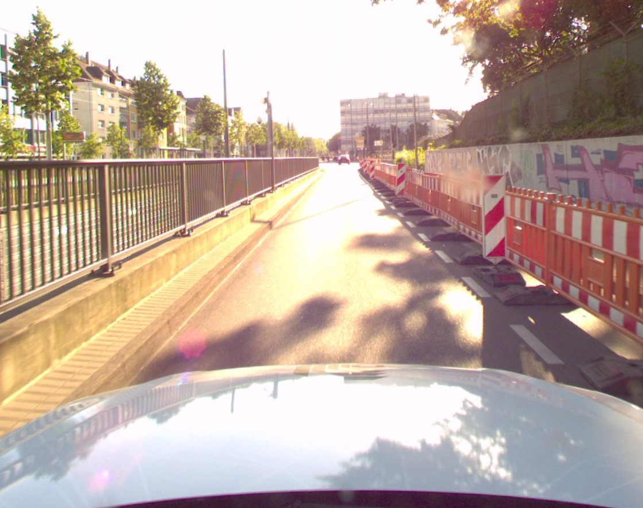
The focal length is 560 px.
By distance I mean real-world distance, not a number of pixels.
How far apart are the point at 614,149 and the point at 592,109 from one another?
192 inches

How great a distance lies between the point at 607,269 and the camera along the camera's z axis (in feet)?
15.2

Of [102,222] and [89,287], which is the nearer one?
[89,287]

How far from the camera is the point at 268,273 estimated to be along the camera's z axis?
7322 mm

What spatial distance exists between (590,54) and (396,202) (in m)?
6.68

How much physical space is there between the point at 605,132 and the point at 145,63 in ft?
71.6

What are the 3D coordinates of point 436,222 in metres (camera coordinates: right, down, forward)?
(2.55, -0.71, 12.31)

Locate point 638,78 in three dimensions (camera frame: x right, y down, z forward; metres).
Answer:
(6.90, -3.75, 11.51)

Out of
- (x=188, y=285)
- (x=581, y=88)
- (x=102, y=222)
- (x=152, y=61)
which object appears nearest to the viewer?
(x=102, y=222)

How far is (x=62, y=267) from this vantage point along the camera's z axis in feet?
14.3

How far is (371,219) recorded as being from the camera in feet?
43.5

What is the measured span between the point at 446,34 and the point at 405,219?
13602mm

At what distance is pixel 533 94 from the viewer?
17.9 meters

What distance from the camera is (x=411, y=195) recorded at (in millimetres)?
17030

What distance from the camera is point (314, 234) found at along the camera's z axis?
10.9 meters

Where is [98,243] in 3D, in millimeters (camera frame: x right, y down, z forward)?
(-1943, -105, 4934)

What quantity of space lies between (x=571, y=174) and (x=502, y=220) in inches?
217

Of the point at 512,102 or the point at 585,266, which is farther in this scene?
the point at 512,102

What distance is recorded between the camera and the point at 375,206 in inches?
642

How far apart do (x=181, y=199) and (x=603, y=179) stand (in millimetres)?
7555

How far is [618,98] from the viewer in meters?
12.4

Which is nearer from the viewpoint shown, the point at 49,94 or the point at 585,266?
the point at 585,266

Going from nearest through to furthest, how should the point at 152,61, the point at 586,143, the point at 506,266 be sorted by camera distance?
the point at 506,266 < the point at 586,143 < the point at 152,61
